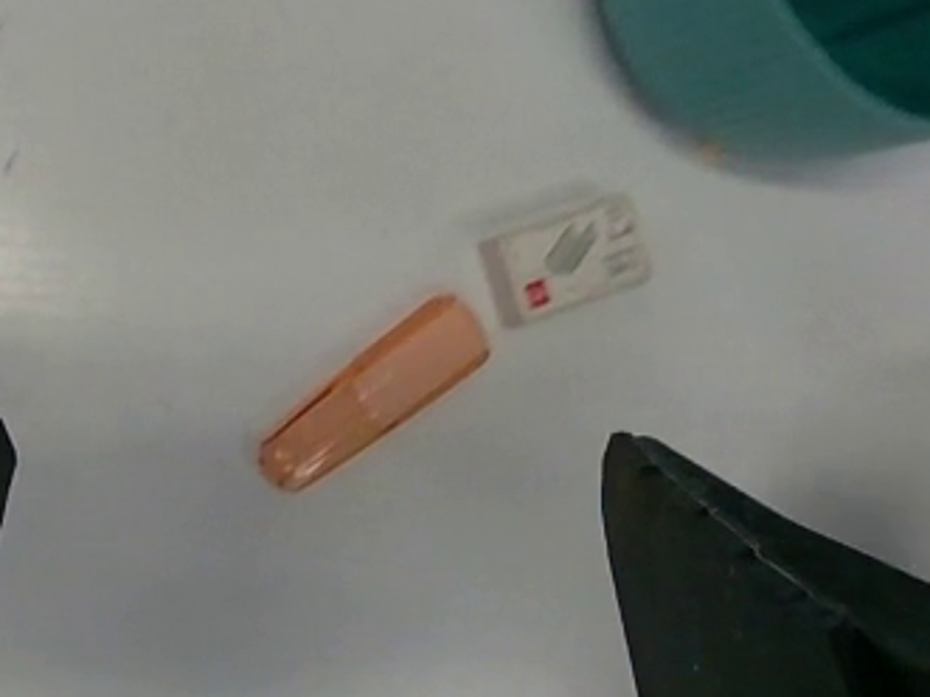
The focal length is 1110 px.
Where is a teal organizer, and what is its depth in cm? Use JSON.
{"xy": [782, 9], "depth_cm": 30.0}
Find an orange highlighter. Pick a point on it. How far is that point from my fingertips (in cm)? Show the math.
Where the fingertips would meet: at (298, 451), depth ≈ 14.9 cm
Orange highlighter: at (434, 347), depth ≈ 35.3 cm
Forward = object depth − fingertip depth = 35.3 − 14.9 = 20.4 cm
Right of the fingertips ≈ 3.5 cm
Down from the fingertips ≈ -1.1 cm
Total distance = √(forward² + right² + down²) = √(20.4² + 3.5² + (-1.1)²) = 20.7 cm
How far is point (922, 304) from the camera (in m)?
0.436
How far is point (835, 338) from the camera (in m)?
0.421
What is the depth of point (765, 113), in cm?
34.1
